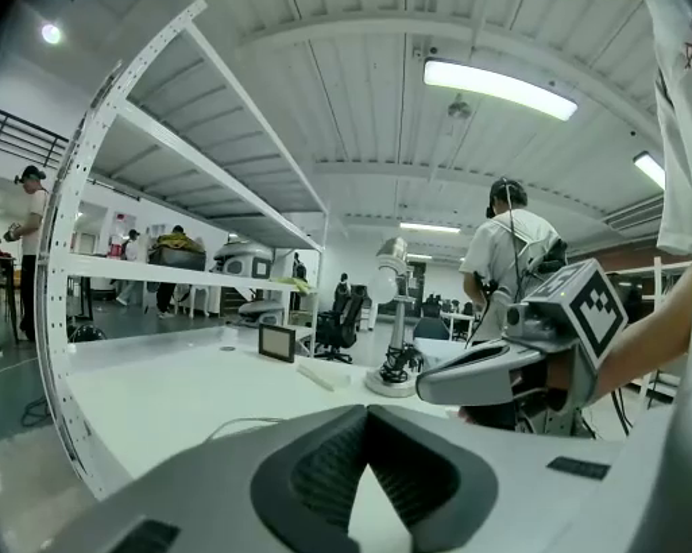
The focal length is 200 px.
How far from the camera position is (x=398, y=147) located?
238.0 centimetres

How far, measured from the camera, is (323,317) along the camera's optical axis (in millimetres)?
2769

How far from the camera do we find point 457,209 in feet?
11.855

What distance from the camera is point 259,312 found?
166.2cm

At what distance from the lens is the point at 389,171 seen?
2686 millimetres

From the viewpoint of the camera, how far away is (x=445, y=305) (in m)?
4.470

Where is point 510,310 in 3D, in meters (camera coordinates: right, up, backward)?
(0.166, -0.031, -0.167)

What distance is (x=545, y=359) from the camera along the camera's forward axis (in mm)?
100

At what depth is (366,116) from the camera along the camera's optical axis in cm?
194.8

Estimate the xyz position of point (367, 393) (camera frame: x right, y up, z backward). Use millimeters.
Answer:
(50, -283, -444)

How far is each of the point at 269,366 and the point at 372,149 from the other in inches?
110.41

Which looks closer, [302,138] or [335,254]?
[302,138]

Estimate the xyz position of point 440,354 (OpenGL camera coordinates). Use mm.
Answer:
(674, -548, -1293)

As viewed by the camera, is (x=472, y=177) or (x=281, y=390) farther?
(x=472, y=177)

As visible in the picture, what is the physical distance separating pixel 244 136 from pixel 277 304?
1.267 metres

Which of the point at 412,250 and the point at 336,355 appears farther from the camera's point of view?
the point at 412,250

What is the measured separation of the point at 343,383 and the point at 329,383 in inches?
1.39

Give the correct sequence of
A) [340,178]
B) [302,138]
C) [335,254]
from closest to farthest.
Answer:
[302,138] < [340,178] < [335,254]

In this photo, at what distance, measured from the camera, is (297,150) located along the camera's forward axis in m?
2.541

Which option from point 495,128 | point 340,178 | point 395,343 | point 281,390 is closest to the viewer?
point 281,390

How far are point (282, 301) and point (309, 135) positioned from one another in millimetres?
2054

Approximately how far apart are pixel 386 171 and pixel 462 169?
1.092 meters

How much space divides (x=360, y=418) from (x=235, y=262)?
136.3 centimetres
